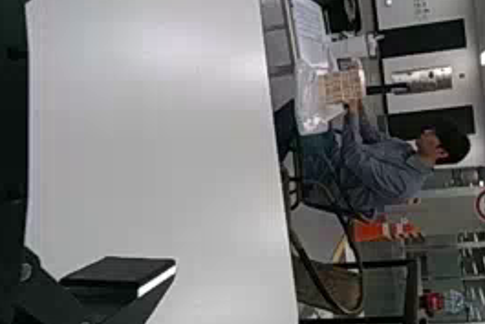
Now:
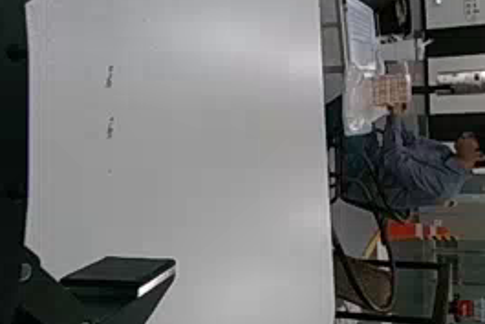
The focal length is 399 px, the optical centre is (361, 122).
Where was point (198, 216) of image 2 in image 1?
[124, 225]
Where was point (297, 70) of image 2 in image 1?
[237, 62]
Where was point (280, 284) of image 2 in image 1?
[233, 294]
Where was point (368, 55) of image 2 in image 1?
[319, 53]
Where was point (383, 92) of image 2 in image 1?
[336, 89]
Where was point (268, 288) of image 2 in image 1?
[217, 299]
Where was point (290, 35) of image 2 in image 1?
[226, 25]
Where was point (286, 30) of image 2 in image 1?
[221, 19]
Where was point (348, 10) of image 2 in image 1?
[294, 6]
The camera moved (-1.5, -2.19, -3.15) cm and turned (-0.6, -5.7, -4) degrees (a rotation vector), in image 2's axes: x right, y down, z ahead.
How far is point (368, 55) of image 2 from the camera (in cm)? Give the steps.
Match in image 1: (319, 53)
Lens distortion: small
Without the rotation = (319, 53) rotated by (0.6, 5.7, 4) degrees = (364, 48)
Parallax in y = 48 - 55 = -7 px, too small to triangulate
Depth by eye ≈ 147.9 cm
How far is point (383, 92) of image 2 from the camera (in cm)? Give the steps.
Match in image 1: (336, 89)
Lens distortion: small
Without the rotation = (336, 89) rotated by (0.6, 5.7, 4) degrees = (378, 85)
Parallax in y = 85 - 92 = -7 px, too small to triangulate
Depth by eye ≈ 141.3 cm
